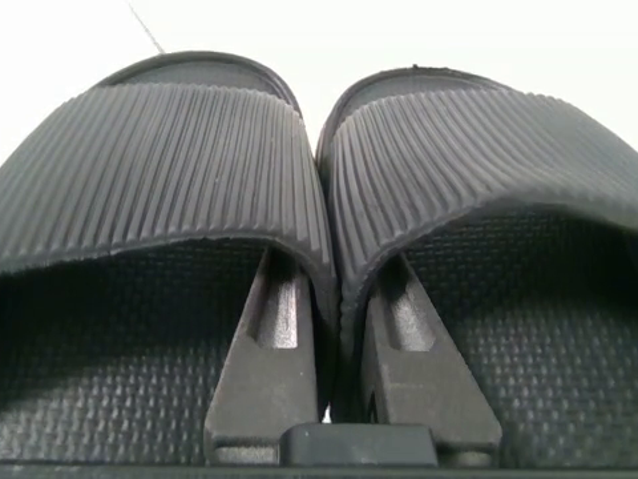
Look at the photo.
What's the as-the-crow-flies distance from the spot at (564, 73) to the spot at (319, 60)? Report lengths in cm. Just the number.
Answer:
21.1
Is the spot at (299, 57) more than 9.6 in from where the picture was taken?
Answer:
Yes
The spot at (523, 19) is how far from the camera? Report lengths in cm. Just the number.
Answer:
35.6
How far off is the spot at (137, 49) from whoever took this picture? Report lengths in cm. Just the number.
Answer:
44.9
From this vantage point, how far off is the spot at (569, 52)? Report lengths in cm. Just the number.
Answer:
34.0
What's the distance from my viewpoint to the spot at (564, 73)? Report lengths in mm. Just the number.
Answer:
347
